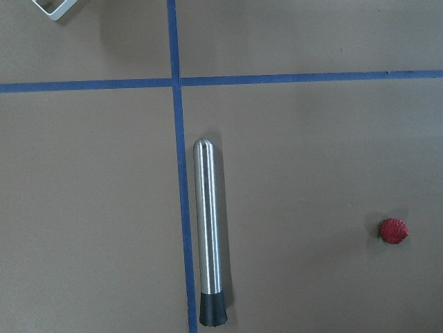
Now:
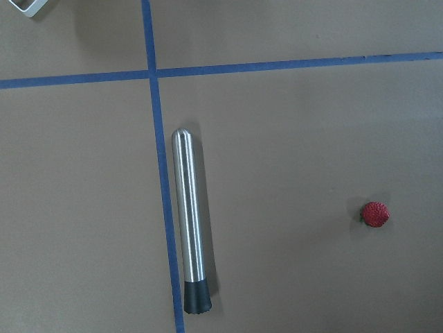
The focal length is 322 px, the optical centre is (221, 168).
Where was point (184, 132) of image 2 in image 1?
[206, 142]
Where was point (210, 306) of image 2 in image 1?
[225, 319]
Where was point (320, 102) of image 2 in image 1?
[342, 116]
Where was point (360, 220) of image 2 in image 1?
[378, 236]
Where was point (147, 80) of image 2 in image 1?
[170, 88]
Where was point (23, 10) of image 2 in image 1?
[49, 14]
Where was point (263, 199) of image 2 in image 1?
[281, 212]
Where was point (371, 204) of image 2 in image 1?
[389, 220]
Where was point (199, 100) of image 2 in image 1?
[222, 110]
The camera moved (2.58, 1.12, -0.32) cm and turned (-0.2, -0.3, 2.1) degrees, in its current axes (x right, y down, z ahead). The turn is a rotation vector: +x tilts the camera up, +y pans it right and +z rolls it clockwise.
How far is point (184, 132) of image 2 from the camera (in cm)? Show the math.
Match in image 1: (206, 142)
Lens distortion: small
Corrected for the turn = (206, 142) rotated by (0.2, 0.3, -2.1) degrees = (207, 141)
Shift in x = 207 - 184 = 23 px
Pixels from centre = 207 - 221 = -14 px
Depth = (focal length * move right - pixels from centre * move ahead) / shift = (322 * 2.58 - (-14) * (-0.32)) / 23 = (830.76 - 4.48) / 23 = 826.28 / 23 = 35.9 cm
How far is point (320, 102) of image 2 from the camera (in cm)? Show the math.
Match in image 1: (342, 116)
Lens distortion: small
Corrected for the turn = (342, 116) rotated by (0.2, 0.3, -2.1) degrees = (342, 110)
Shift in x = 342 - 320 = 22 px
Pixels from centre = 342 - 221 = 121 px
Depth = (focal length * move right - pixels from centre * move ahead) / shift = (322 * 2.58 - 121 * (-0.32)) / 22 = (830.76 - (-38.72)) / 22 = 869.48 / 22 = 39.5 cm
